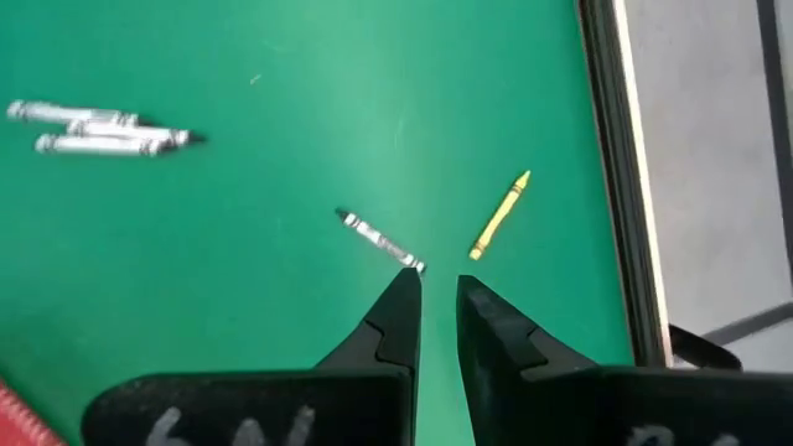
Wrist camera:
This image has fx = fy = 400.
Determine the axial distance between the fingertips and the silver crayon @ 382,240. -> 21.1 cm
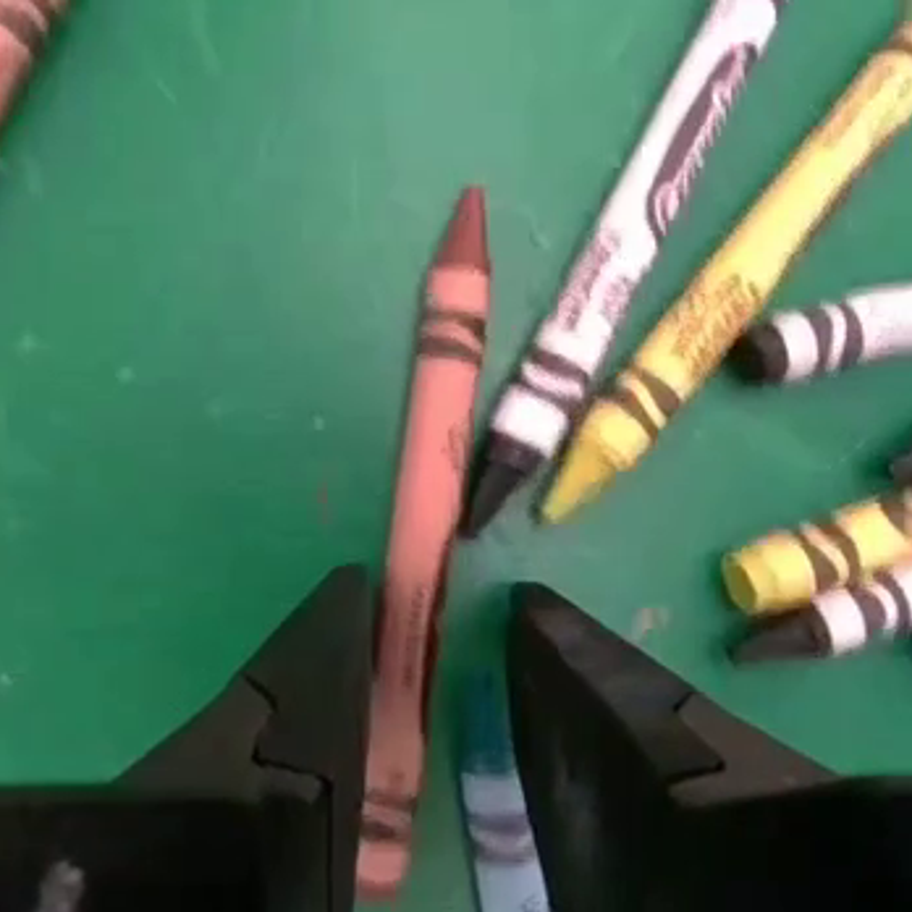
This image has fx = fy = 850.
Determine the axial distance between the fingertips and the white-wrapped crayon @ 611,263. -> 1.6 cm
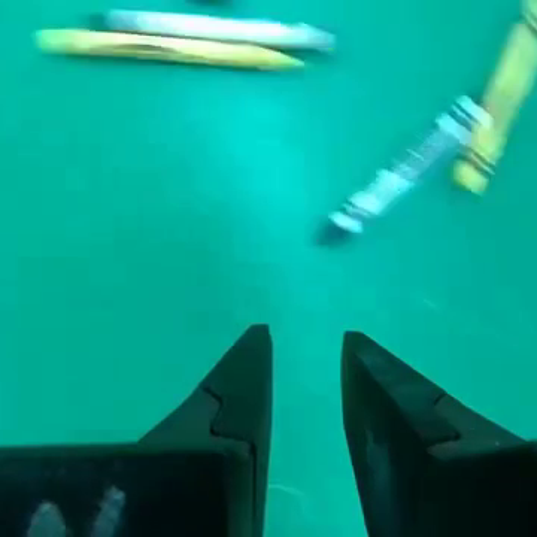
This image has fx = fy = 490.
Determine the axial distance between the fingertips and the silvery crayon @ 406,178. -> 9.2 cm
